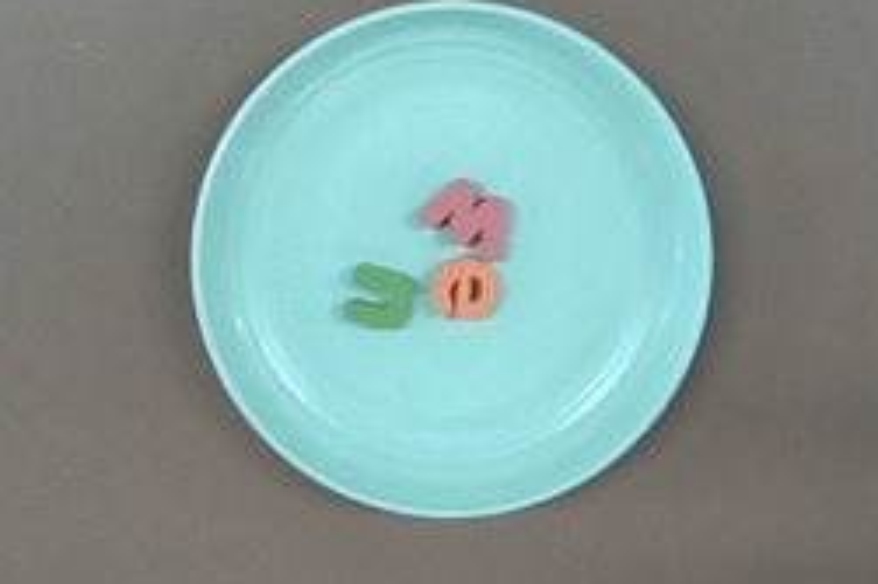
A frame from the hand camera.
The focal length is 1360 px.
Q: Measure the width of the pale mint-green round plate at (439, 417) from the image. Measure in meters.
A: Around 0.199 meters across.
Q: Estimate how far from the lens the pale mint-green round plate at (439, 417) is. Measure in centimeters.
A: Its depth is about 55.0 centimeters.
